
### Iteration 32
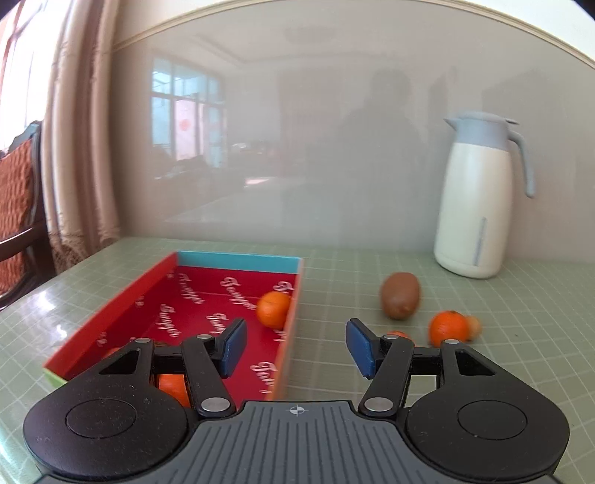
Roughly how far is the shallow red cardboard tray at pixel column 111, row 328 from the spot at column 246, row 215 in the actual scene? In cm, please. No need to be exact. 38 cm

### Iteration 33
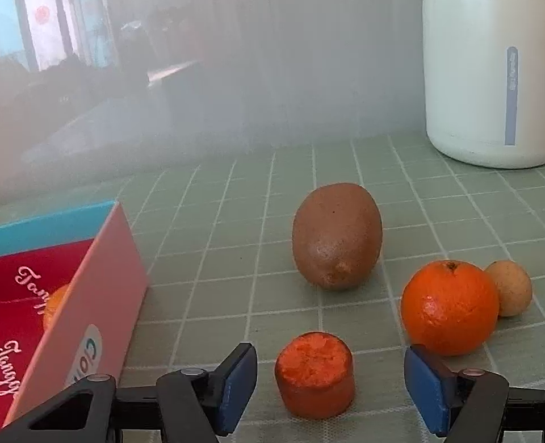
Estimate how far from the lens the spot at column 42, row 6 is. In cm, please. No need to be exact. 38 cm
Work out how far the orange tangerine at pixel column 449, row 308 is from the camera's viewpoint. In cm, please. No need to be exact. 15 cm
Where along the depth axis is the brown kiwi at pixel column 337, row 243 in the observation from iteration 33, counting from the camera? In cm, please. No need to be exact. 19 cm
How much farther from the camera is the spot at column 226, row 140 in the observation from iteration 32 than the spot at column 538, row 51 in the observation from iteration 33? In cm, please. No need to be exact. 26 cm
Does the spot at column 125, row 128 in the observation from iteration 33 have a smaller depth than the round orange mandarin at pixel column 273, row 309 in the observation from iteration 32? no
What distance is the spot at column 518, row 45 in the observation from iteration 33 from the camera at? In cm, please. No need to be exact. 25 cm
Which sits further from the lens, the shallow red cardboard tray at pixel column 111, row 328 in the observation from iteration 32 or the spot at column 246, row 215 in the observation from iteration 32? the spot at column 246, row 215 in the observation from iteration 32
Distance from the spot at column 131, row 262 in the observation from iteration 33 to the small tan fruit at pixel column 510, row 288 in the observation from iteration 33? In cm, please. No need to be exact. 19 cm
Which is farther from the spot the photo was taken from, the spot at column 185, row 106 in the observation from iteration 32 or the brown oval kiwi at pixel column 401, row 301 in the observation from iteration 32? the spot at column 185, row 106 in the observation from iteration 32
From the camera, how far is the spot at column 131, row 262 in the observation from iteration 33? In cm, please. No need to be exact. 23 cm
